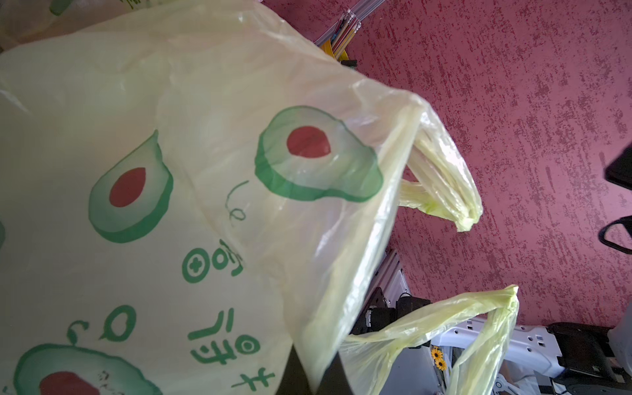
How far is the spot at pixel (487, 100) from where the picture was taken? (in cm) ~58.4 centimeters
I need to know: is the spot at pixel (441, 65) over 40 centimeters from the camera? Reply YES or NO. YES
I want to know how far the spot at pixel (491, 253) is from the camera. (in cm) ~65.2 centimeters
What's the depth of the spot at pixel (509, 22) in this frame? (in cm) ~53.3 centimeters
Work out how far the spot at pixel (547, 239) is from the camera's viewpoint. (in cm) ~57.8 centimeters
I want to know how far the spot at pixel (452, 101) is from the spot at pixel (487, 100). (in cm) ~8.1 centimeters
Estimate the distance from the camera to the spot at pixel (452, 101). (in cm) ~62.6 centimeters
If I'm looking through this camera, how far away is the spot at pixel (456, 244)? (in cm) ~69.8 centimeters
